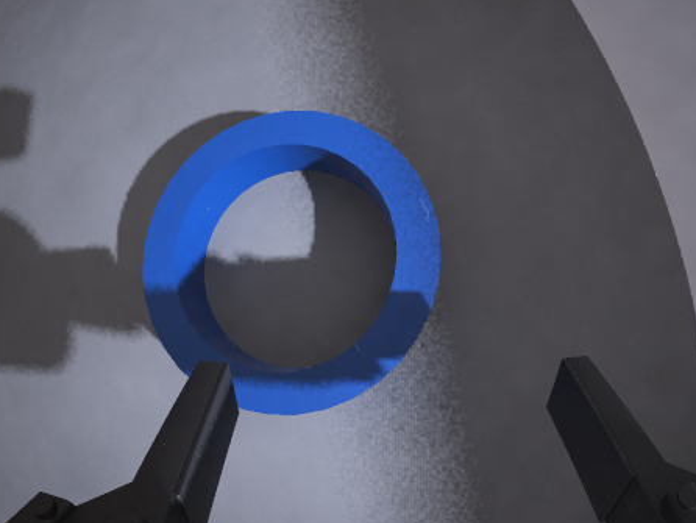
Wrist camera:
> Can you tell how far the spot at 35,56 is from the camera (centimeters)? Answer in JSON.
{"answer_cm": 21.1}
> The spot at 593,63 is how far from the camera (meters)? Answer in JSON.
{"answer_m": 0.158}
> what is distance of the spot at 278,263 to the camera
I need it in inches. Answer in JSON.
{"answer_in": 6.3}
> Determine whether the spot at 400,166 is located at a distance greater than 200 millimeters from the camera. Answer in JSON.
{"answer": false}
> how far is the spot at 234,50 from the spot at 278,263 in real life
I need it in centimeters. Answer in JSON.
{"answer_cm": 10.7}
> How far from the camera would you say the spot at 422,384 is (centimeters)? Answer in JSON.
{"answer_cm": 14.5}
